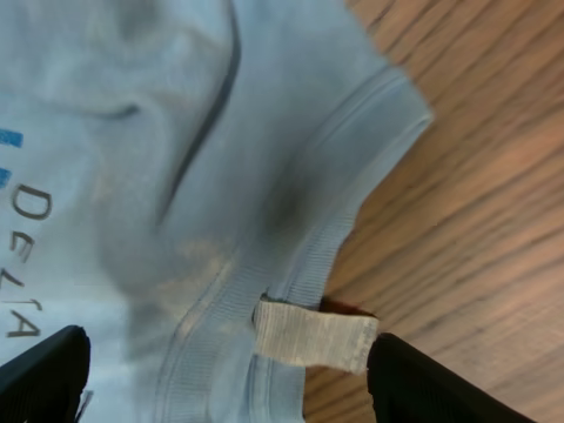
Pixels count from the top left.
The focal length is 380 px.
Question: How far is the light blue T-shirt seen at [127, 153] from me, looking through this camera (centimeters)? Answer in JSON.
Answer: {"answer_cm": 14.3}

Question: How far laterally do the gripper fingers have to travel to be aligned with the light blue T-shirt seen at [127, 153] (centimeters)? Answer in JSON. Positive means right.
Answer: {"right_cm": -3.8}

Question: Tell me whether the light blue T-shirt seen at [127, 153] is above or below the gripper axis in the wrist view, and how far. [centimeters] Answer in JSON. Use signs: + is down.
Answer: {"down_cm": -2.9}

